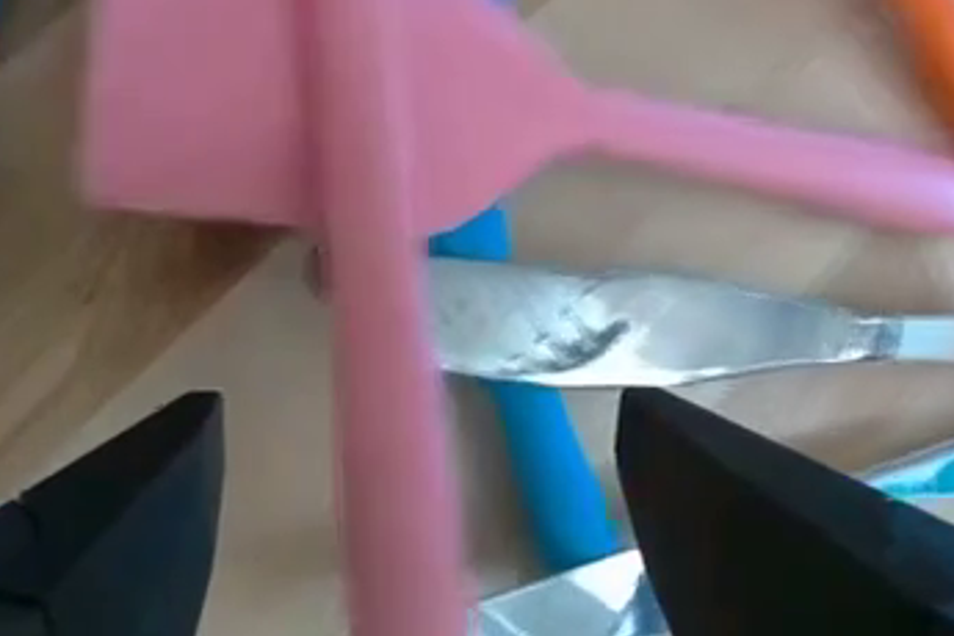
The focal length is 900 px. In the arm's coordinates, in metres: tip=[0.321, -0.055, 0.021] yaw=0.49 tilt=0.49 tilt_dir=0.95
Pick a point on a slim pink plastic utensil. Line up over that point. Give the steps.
Slim pink plastic utensil: at (355, 266)
Going straight down, the gripper lands at: (428, 430)
Error right in the picture ≈ -0.008 m
Error up in the picture ≈ 0.020 m
Picture right, in the arm's axes = (cos(yaw), sin(yaw)) = (cos(0.49), sin(0.49)) = (0.882, 0.471)
Picture up, in the arm's axes = (-sin(yaw), cos(yaw)) = (-0.471, 0.882)
Move = error right × picture right + error up × picture up = -0.008 × (0.882, 0.471) + 0.020 × (-0.471, 0.882) = (-0.016, 0.014) m
Goal = tip + move = (0.321, -0.055) + (-0.016, 0.014) = (0.305, -0.041) m
Length of the move = √((-0.016)² + 0.014²) = 0.021 m
Lined up before moving (within 0.02 m)? 0.021 ≥ 0.02, so no
